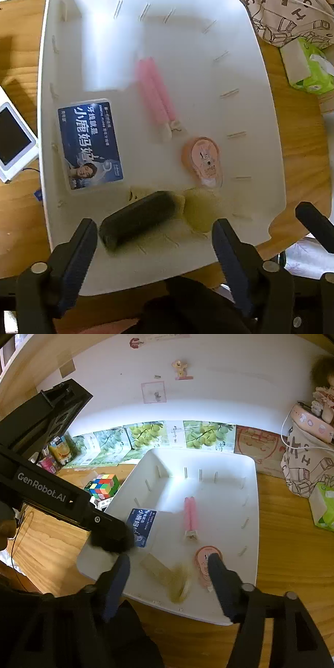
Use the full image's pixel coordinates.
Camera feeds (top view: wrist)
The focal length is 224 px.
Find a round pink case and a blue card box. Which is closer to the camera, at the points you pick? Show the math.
Round pink case: at (203, 160), depth ≈ 26.5 cm
Blue card box: at (90, 143), depth ≈ 20.5 cm
Comparison: 20.5 < 26.5
Closer to the camera: blue card box
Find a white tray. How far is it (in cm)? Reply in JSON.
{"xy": [257, 74], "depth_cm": 23.2}
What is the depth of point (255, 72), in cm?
23.6
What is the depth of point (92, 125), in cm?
20.6
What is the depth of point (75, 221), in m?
0.218
